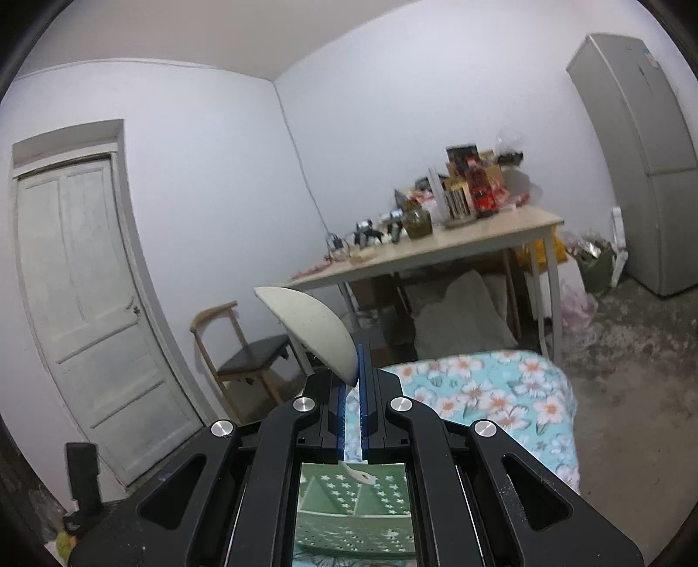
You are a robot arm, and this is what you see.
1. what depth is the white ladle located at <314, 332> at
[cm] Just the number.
9.7
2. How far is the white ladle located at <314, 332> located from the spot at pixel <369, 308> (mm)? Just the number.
1375
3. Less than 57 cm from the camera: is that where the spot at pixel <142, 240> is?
no
